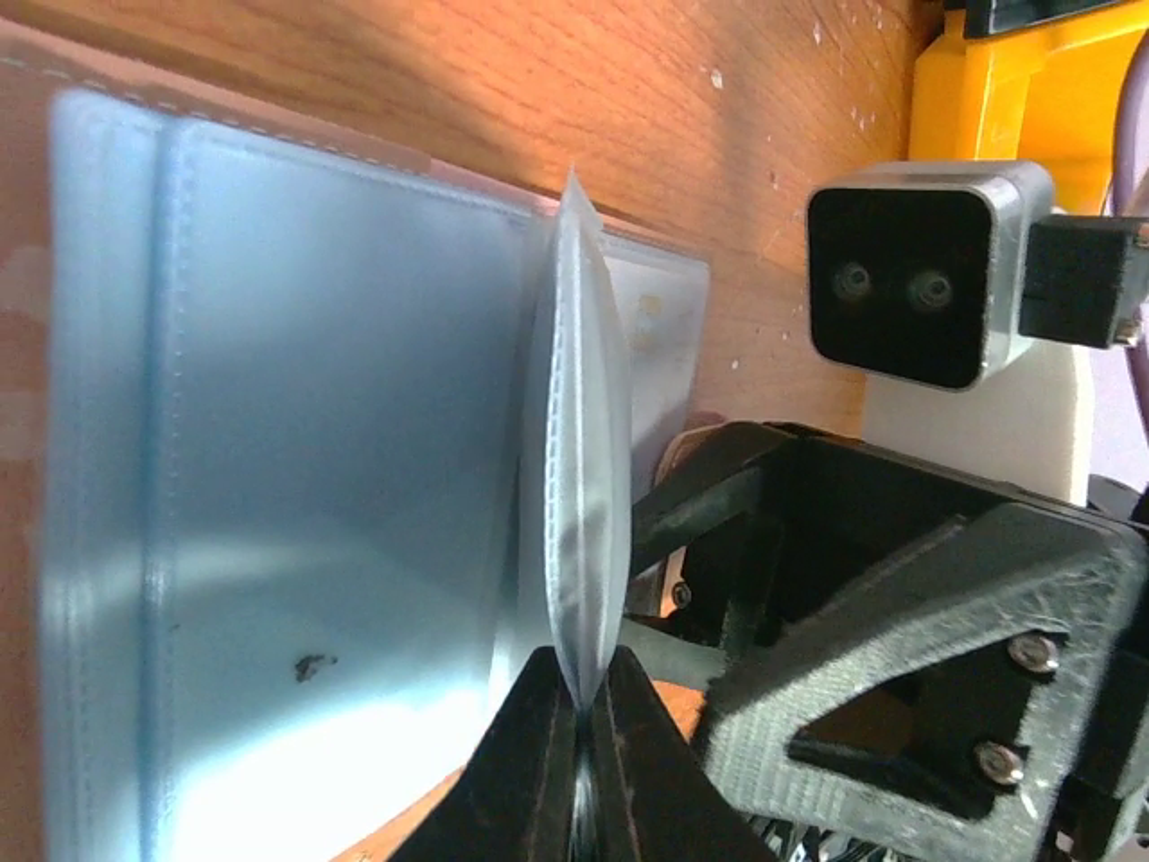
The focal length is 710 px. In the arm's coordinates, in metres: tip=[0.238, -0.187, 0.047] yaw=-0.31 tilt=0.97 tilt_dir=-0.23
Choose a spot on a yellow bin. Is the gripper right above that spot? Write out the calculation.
Yellow bin: at (991, 97)
Going straight down, the gripper lands at: (434, 621)
Error right in the picture ≈ 0.277 m
Error up in the picture ≈ 0.090 m
Picture right, in the arm's axes = (cos(yaw), sin(yaw)) = (cos(-0.31), sin(-0.31)) = (0.952, -0.305)
Picture up, in the arm's axes = (-sin(yaw), cos(yaw)) = (0.305, 0.952)
Move = error right · picture right + error up · picture up = 0.277 · (0.952, -0.305) + 0.090 · (0.305, 0.952) = (0.291, 0.001) m
Target = tip + move = (0.238, -0.187) + (0.291, 0.001) = (0.529, -0.186) m
Length of the move = √(0.291² + 0.001²) = 0.291 m
Lined up (within 0.02 m)? 0.291 ≥ 0.02, so no
